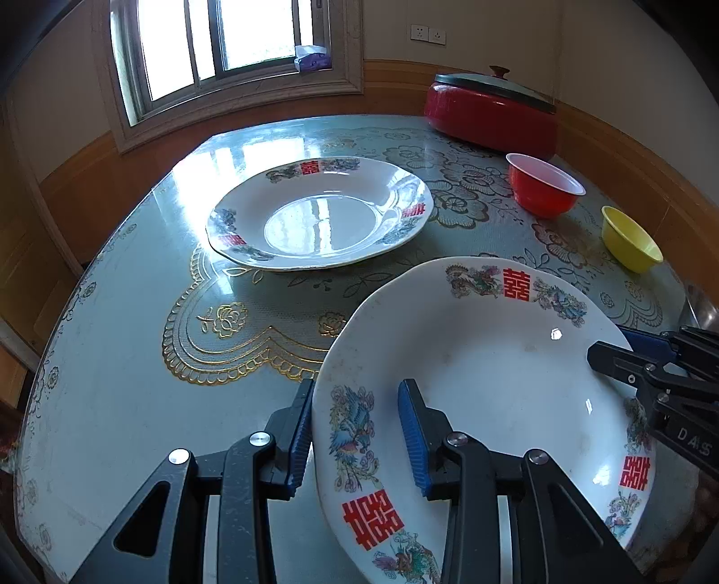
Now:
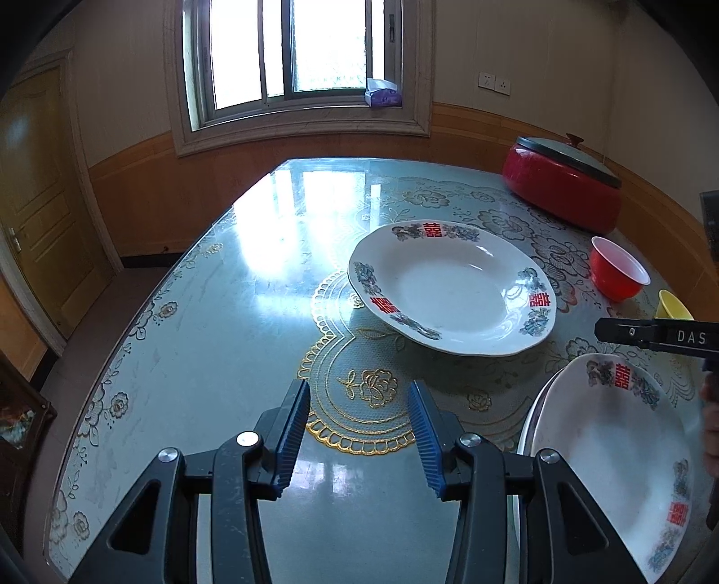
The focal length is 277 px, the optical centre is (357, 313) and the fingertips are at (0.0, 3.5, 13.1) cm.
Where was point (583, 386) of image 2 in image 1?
[445, 297]
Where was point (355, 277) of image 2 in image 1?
[211, 222]
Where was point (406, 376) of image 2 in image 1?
[259, 305]
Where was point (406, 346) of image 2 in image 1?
[263, 278]
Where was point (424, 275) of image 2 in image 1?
[297, 209]
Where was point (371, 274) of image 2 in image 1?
[231, 217]
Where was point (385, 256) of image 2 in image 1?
[254, 199]
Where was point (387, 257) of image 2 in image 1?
[256, 200]
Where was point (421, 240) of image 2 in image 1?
[296, 179]
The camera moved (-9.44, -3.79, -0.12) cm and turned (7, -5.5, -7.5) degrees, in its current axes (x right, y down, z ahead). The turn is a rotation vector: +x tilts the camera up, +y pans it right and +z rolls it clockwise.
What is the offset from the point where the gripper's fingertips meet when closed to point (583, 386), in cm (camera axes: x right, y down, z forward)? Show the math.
Match in image 1: (445, 297)
Lens distortion: too large to triangulate
Depth ≈ 14.2 cm
Right of the camera ≈ 16.1 cm
Down from the camera ≈ 5.2 cm
From the fingertips = (right, down, depth) - fingertips = (16.1, 5.2, 14.2) - (0.0, 3.5, 13.1) = (16.1, 1.7, 1.1) cm
Between the fingers? no
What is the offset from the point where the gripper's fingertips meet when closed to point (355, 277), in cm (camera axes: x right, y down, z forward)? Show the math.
Match in image 1: (211, 222)
Lens distortion: too large to triangulate
Depth ≈ 22.9 cm
Right of the camera = (x - centre x) · depth / focal length = (355 - 357) · 22.9 / 277 = -0.2 cm
Down from the camera = (y - centre y) · depth / focal length = (277 - 313) · 22.9 / 277 = -3.0 cm
From the fingertips = (right, down, depth) - fingertips = (-0.2, -3.0, 22.9) - (0.0, 3.5, 13.1) = (-0.2, -6.5, 9.8) cm
Between the fingers? no
